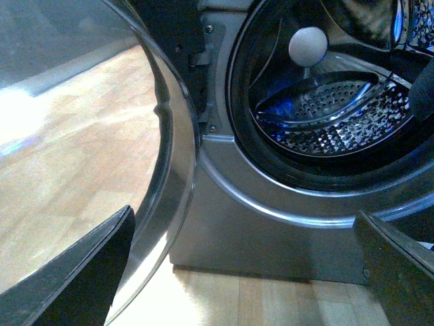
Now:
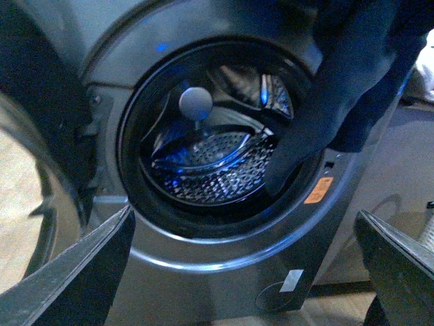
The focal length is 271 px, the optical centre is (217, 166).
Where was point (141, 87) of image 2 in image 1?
[254, 12]
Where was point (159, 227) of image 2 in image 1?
[262, 171]
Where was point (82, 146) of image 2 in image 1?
[195, 75]
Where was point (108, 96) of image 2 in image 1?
[220, 23]
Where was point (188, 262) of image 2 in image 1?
[290, 212]
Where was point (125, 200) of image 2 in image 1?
[232, 140]
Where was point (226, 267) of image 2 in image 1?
[333, 224]
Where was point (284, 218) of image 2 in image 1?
[414, 175]
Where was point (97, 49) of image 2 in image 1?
out of view
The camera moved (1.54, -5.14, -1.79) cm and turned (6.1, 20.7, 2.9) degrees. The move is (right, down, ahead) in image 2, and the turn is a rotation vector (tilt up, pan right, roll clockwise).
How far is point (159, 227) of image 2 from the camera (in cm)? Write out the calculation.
Match in image 1: (262, 171)
Lens distortion: small
With the camera's turn undone = (262, 171) rotated by (-6.1, -20.7, -2.9) degrees = (164, 201)
Shift in y = 201 − 227 = -26 px
Pixels from centre = 201 − 166 = 35 px
Depth = (focal length × move down − pixels from centre × move ahead) ÷ shift = (271 × (-5.14) − 35 × (-1.79)) ÷ (-26) = (-1392.94 − (-62.65)) ÷ (-26) = -1330.29 ÷ (-26) = 51.2 cm
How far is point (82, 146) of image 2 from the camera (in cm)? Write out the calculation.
Match in image 1: (195, 75)
Lens distortion: small
With the camera's turn undone = (195, 75) rotated by (-6.1, -20.7, -2.9) degrees = (87, 103)
Shift in y = 103 − 146 = -43 px
Pixels from centre = 103 − 166 = -63 px
Depth = (focal length × move down − pixels from centre × move ahead) ÷ shift = (271 × (-5.14) − (-63) × (-1.79)) ÷ (-43) = (-1392.94 − 112.77) ÷ (-43) = -1505.71 ÷ (-43) = 35.0 cm
